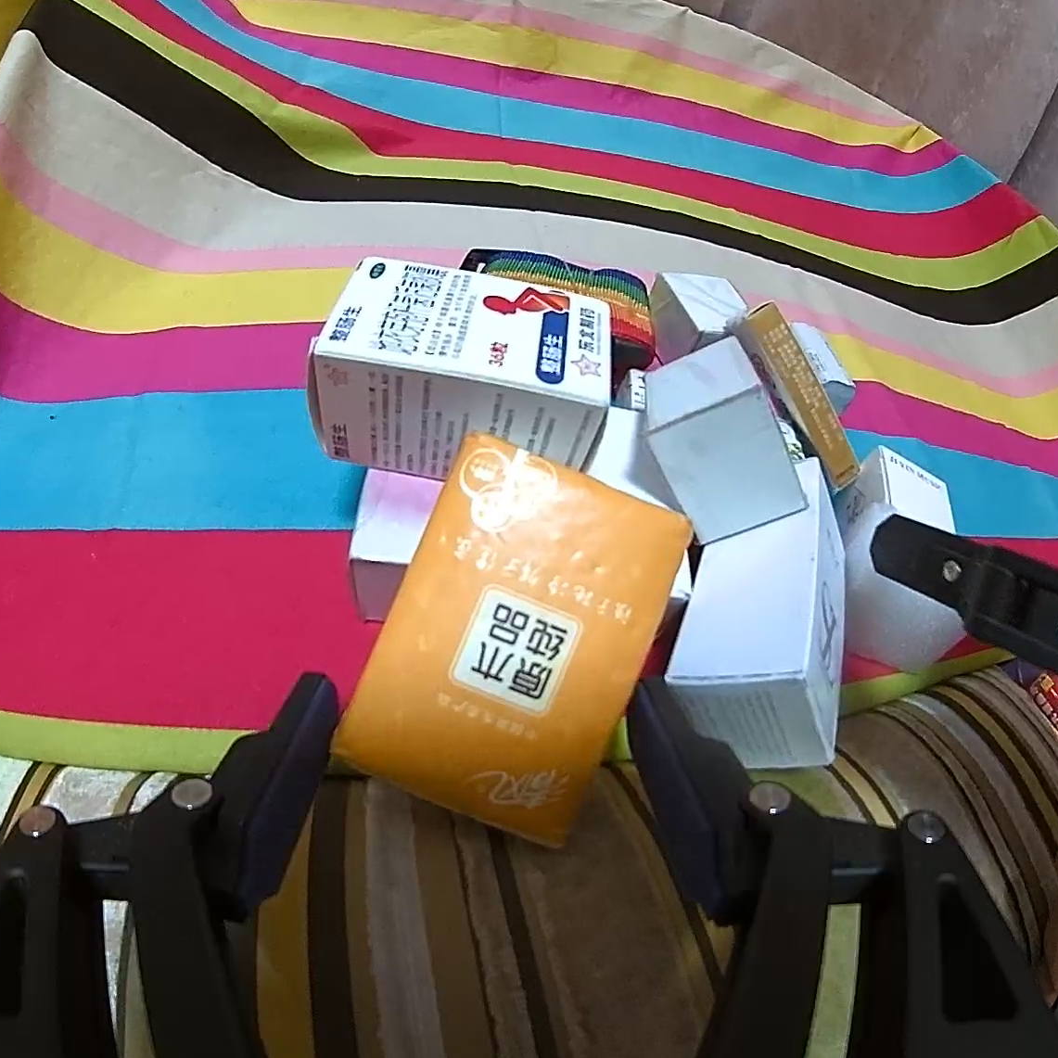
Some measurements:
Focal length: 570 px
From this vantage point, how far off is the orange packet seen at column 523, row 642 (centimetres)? 10.8 centimetres
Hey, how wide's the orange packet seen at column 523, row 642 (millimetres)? 50 millimetres
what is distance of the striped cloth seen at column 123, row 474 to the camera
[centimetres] 17.7 centimetres
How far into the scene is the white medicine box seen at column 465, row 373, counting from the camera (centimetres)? 11.9 centimetres
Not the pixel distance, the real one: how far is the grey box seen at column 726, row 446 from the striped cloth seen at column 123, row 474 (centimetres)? 19.7 centimetres
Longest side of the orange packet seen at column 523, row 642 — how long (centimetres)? 7.2 centimetres
